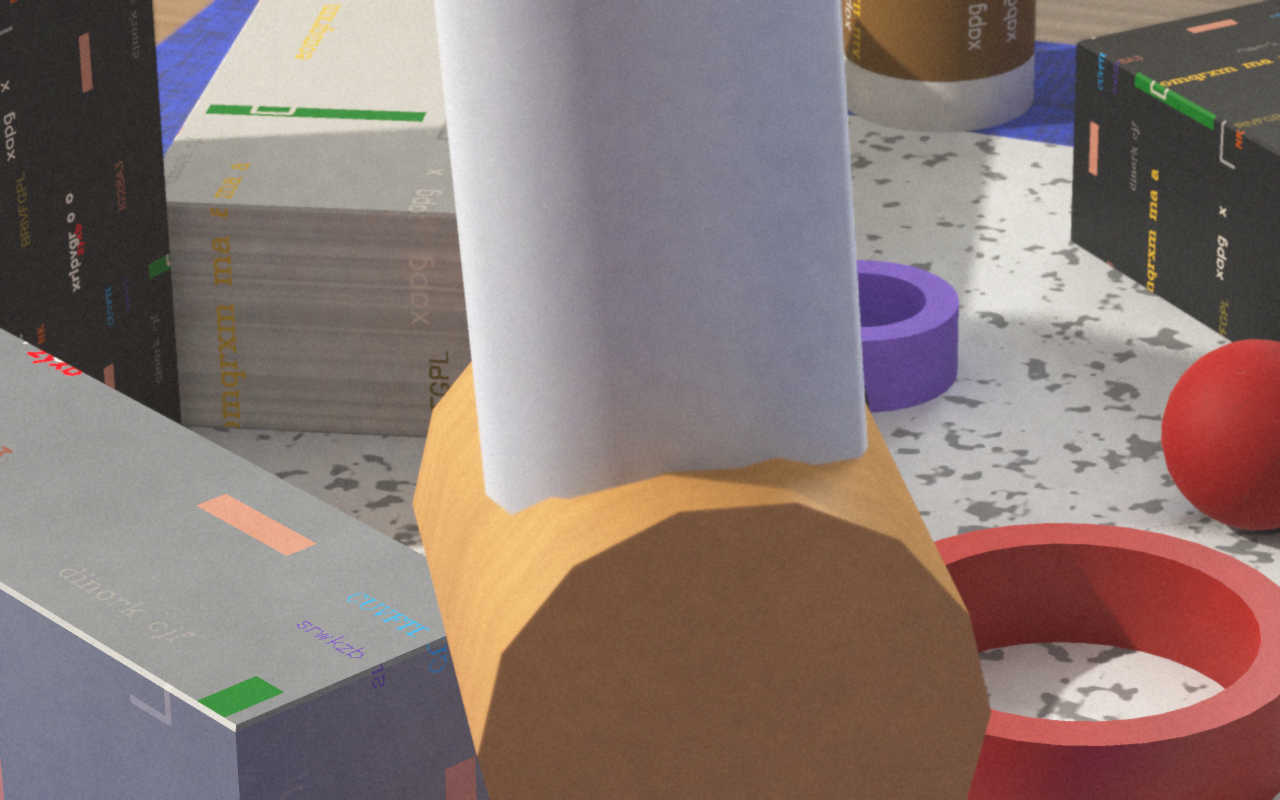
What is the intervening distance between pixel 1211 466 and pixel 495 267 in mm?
449

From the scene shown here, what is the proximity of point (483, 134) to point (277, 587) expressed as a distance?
0.279m

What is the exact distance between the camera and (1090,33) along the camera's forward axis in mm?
1615

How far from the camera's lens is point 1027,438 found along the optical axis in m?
1.018

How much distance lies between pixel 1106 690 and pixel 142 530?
0.219m

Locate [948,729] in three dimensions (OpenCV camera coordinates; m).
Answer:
(0.039, 0.041, 0.540)

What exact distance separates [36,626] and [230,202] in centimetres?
23.7

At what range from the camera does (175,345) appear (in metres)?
1.010

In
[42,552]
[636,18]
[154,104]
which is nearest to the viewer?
[636,18]

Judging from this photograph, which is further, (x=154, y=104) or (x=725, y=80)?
(x=154, y=104)

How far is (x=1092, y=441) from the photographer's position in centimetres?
101.6

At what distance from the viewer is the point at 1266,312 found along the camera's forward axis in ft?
3.434

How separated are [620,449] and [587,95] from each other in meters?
0.047

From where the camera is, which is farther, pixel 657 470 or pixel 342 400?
pixel 342 400

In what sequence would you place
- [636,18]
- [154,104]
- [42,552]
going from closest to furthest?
[636,18]
[42,552]
[154,104]

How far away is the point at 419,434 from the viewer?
1022mm

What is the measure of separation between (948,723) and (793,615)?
2.6 cm

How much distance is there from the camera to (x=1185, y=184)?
106.6 cm

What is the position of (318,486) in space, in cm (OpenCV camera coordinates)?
(-7.5, 2.0, 100.0)

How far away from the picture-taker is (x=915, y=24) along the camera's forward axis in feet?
3.869

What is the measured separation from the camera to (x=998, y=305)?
1.087m

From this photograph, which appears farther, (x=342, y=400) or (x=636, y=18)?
(x=342, y=400)

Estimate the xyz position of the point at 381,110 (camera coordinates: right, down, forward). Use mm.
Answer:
(-63, -71, 1055)
